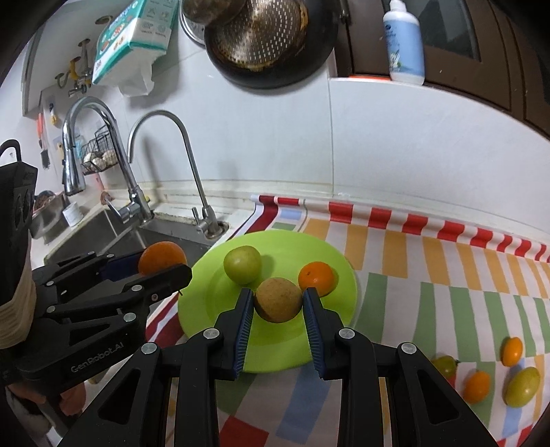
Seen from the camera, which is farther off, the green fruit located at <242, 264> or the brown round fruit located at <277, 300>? the green fruit
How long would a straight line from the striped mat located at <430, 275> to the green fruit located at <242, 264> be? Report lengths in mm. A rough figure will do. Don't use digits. two hundred sixty-two millimetres
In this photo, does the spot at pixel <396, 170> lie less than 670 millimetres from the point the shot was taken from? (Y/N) Y
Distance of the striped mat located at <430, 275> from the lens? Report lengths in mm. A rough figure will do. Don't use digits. two hundred forty-four millimetres
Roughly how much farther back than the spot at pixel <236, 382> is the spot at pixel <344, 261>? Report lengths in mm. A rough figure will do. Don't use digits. ninety-five millimetres
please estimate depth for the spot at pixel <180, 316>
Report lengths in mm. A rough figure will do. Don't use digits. two hundred eighteen millimetres
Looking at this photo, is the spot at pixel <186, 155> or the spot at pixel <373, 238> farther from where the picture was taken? the spot at pixel <186, 155>
